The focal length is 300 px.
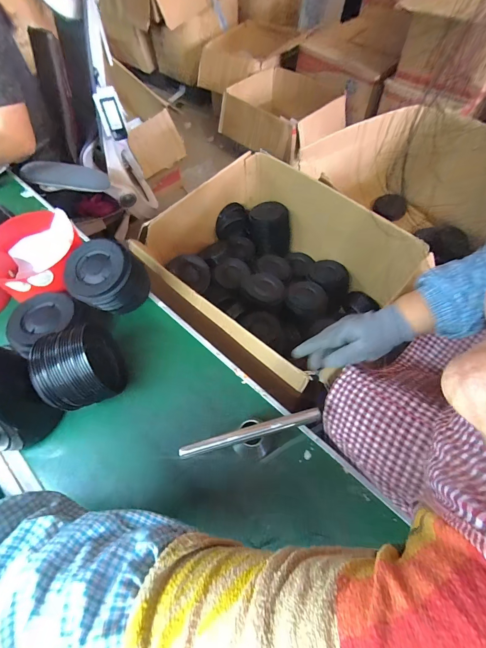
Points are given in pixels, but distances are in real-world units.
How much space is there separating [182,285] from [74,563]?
0.522 meters

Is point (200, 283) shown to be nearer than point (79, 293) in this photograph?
No

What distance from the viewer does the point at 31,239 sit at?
629 millimetres

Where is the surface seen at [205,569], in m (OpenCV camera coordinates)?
(-0.026, 0.167, 0.204)

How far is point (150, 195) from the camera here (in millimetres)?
1416

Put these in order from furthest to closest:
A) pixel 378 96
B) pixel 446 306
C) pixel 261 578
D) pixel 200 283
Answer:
pixel 378 96
pixel 200 283
pixel 446 306
pixel 261 578

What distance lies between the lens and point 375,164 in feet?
3.678

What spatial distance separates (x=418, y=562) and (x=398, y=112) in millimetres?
1221

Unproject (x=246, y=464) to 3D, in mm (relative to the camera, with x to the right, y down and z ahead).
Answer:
(6, 214, 455)

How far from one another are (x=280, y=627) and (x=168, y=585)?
0.281ft

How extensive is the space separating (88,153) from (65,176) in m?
0.191

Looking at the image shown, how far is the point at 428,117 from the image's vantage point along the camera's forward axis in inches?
38.92

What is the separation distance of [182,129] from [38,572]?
2.655 m

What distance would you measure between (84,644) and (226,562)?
0.096 metres

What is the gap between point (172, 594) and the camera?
19.5cm

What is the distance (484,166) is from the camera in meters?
1.123

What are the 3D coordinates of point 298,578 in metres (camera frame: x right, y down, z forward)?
(0.033, 0.152, 0.179)

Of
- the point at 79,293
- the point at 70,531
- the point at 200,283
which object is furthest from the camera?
the point at 200,283

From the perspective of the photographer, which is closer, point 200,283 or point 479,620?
point 479,620

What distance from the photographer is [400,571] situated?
156 millimetres

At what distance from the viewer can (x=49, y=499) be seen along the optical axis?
1.036 feet

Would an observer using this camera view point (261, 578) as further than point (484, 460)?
No

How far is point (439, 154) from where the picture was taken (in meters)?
1.118
